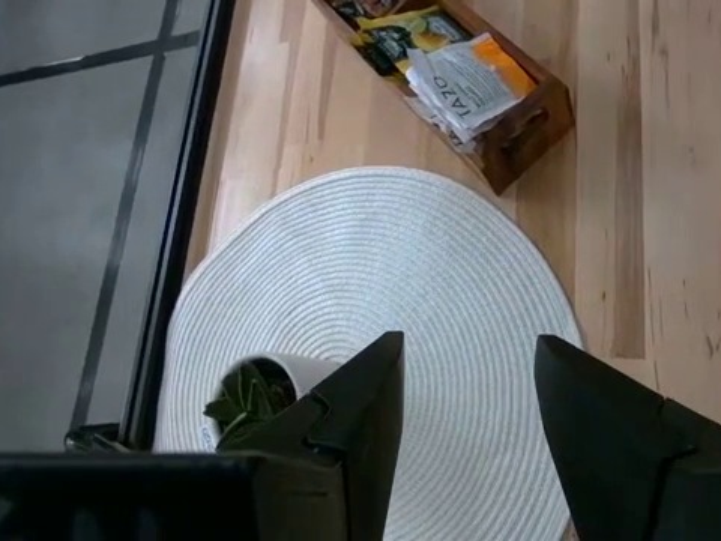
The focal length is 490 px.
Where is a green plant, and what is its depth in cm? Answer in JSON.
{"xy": [256, 395], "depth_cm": 30.5}
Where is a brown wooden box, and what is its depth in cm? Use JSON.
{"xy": [536, 122], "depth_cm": 33.1}
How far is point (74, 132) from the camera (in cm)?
208.5
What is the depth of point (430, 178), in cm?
39.2
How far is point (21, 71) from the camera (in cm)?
235.4
